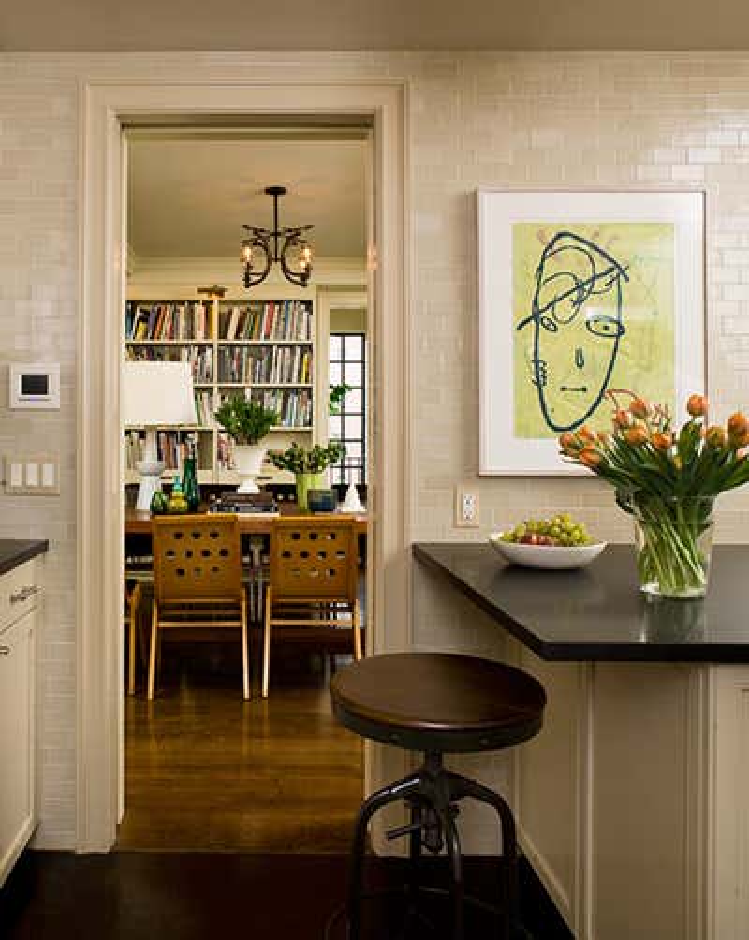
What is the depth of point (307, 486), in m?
4.961
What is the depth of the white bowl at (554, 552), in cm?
204.1
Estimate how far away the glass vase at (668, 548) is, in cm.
166.5
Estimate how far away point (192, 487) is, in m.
4.730
